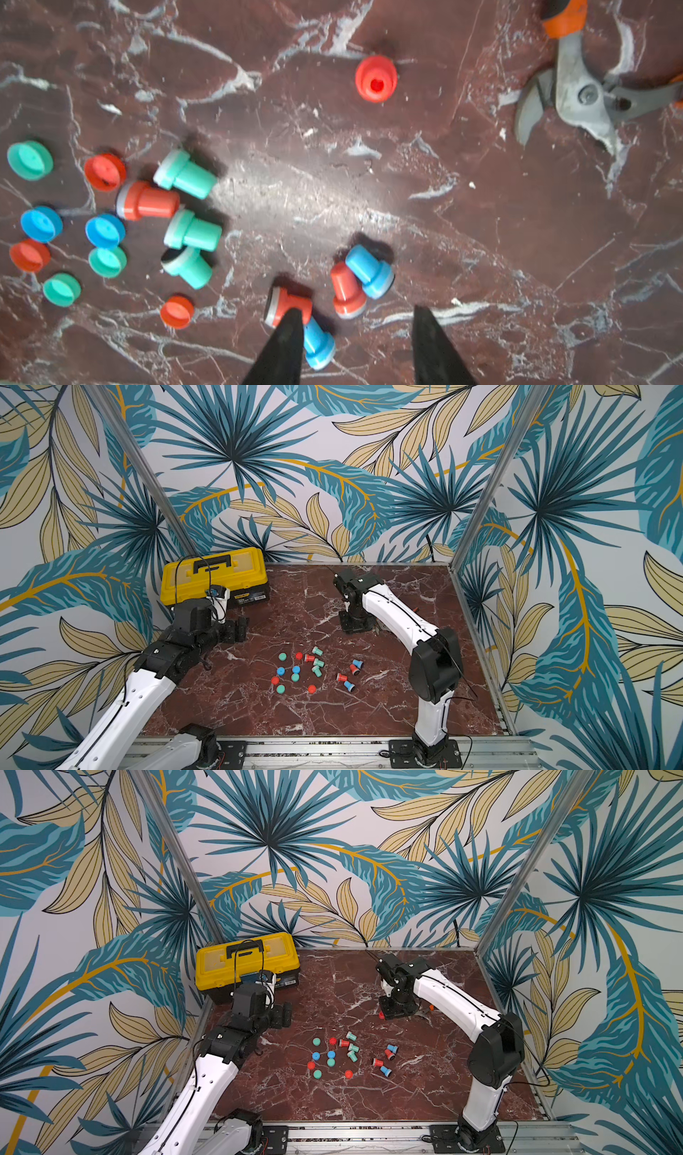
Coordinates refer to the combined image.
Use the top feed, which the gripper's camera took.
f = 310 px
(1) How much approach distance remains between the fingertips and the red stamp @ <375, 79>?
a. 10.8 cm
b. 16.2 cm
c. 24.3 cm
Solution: a.
